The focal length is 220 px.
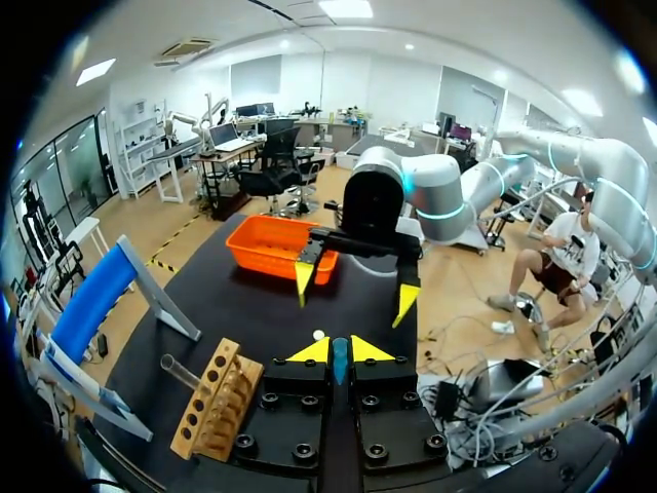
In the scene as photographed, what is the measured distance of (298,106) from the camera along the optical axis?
4190 mm

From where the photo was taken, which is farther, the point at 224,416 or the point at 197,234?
the point at 197,234

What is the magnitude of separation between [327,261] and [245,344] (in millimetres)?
319

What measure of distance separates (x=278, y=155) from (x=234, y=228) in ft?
4.509

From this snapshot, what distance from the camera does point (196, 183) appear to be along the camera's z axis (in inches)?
114.39

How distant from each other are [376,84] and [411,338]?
5002mm

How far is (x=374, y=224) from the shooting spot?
0.845ft

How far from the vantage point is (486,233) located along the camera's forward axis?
216.9 cm

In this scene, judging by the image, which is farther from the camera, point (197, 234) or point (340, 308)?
point (197, 234)

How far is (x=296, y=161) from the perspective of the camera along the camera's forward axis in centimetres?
182.8

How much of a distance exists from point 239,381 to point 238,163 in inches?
105.52

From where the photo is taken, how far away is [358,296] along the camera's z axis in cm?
53.9

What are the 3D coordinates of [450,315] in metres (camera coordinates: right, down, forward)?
(0.810, 0.429, 1.408)

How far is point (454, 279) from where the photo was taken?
168.4cm

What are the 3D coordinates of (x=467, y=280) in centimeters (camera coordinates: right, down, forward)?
(113.4, 21.0, 168.4)

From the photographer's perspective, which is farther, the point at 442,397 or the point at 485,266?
the point at 485,266

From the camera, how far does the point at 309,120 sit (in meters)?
3.429
